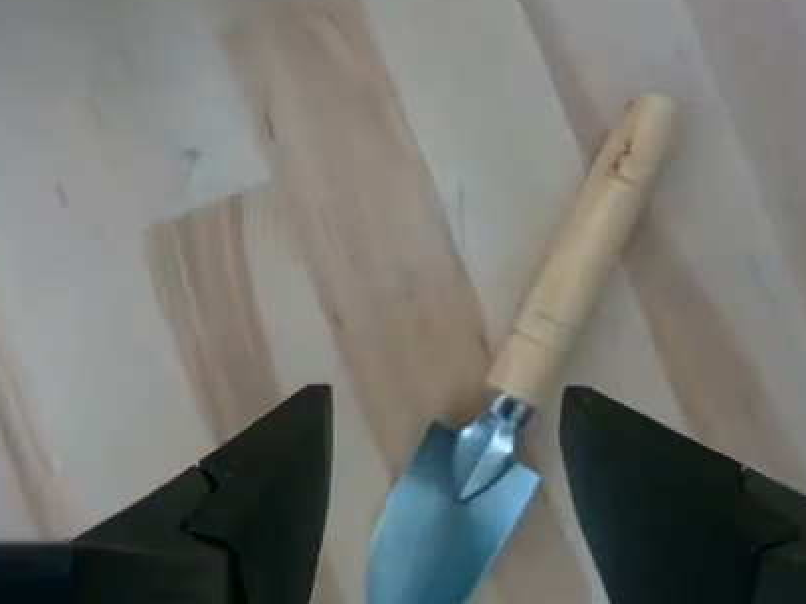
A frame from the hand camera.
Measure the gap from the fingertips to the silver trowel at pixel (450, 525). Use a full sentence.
The straight-line distance between the gripper tips and the silver trowel at pixel (450, 525) is 0.083 m.
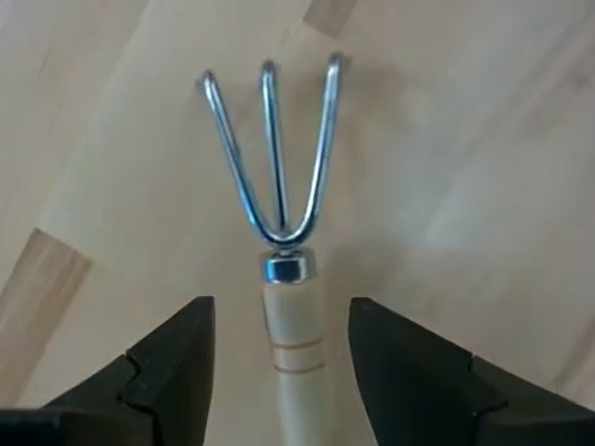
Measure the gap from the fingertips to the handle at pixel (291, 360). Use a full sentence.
The straight-line distance between the gripper tips and the handle at pixel (291, 360) is 0.020 m.
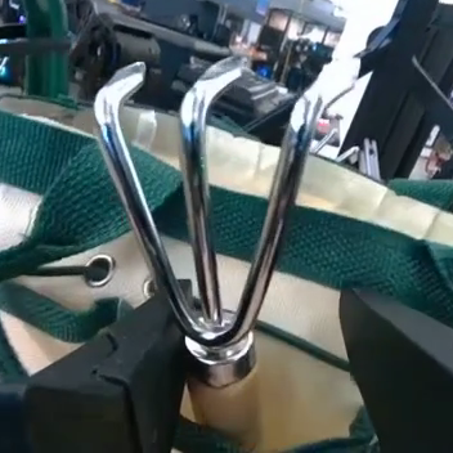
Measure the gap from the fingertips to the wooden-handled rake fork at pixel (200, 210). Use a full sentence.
The straight-line distance between the gripper tips and the wooden-handled rake fork at pixel (200, 210) is 0.040 m.
